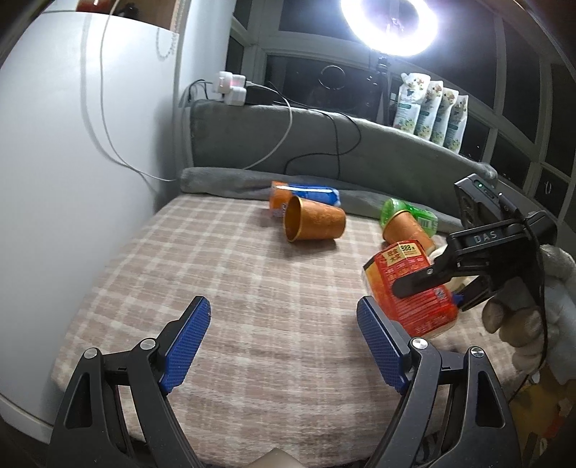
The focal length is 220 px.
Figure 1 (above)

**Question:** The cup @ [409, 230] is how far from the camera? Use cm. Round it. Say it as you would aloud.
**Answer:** Thirty-three centimetres

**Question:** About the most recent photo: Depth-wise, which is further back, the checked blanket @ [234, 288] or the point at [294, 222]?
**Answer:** The point at [294, 222]

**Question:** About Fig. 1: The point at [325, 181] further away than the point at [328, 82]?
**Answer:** No

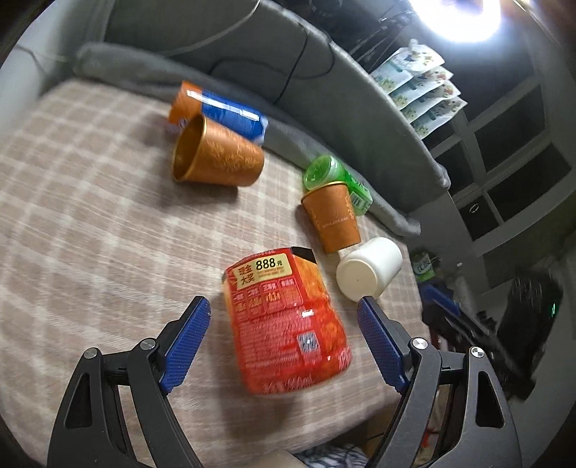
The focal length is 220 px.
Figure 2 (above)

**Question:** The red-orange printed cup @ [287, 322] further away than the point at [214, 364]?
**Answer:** No

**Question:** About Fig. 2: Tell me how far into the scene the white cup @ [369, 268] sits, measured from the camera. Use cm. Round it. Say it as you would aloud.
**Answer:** Twenty-five centimetres

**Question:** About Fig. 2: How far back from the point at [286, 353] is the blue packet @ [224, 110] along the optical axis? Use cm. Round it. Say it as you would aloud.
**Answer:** Ten centimetres

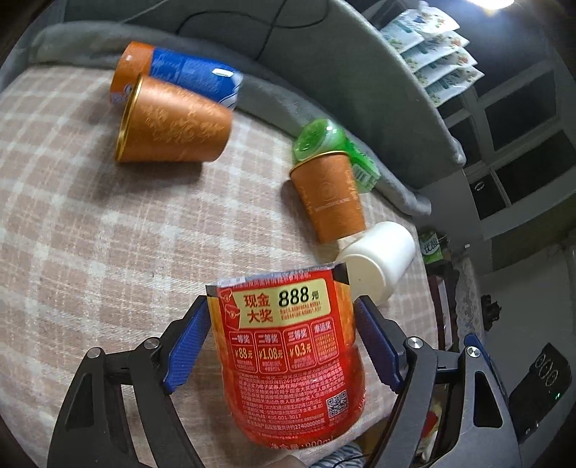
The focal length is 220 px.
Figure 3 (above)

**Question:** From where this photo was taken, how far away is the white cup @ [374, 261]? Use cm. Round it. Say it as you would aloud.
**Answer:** Nineteen centimetres

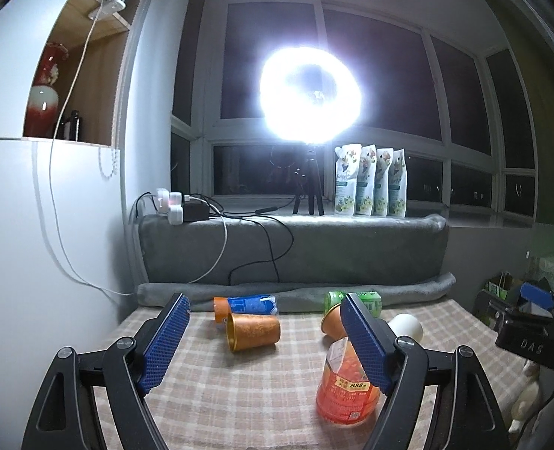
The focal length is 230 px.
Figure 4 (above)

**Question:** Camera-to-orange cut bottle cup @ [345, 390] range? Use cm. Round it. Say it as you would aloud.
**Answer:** Nineteen centimetres

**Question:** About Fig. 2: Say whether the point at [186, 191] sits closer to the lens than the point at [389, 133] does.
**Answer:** Yes

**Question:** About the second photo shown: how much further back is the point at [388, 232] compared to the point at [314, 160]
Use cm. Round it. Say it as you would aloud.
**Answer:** Fifteen centimetres

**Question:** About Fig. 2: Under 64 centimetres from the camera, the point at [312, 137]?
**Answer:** Yes

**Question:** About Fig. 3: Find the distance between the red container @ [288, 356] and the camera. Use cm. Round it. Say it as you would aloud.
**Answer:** Eight centimetres

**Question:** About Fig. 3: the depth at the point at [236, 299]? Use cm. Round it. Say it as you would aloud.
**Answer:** Eight centimetres

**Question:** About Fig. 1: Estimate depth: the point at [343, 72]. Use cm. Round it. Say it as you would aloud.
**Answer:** Ninety-three centimetres

